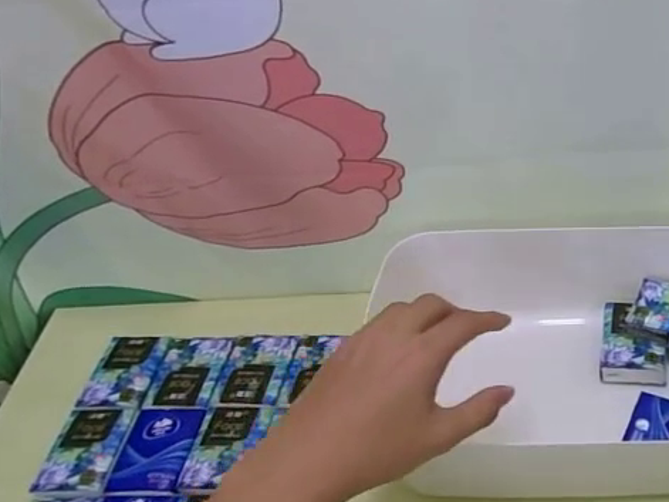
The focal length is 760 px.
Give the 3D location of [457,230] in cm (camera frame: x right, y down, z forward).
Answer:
(9.9, -1.8, 63.7)

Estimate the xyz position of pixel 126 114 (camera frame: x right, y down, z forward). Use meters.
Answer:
(-0.133, -0.104, 0.583)

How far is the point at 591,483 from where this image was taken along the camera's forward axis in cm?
52.4

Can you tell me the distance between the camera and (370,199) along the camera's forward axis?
0.616 m

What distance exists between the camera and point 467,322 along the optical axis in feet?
1.444

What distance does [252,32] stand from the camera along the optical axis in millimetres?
501

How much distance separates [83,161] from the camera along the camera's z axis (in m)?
0.629

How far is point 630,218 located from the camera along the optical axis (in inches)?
23.29

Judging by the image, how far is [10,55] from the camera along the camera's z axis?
55.2 cm

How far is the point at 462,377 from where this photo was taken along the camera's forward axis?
608mm

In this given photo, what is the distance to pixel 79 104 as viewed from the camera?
58.0 cm

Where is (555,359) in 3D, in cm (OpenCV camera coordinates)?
(17.4, 10.0, 60.2)
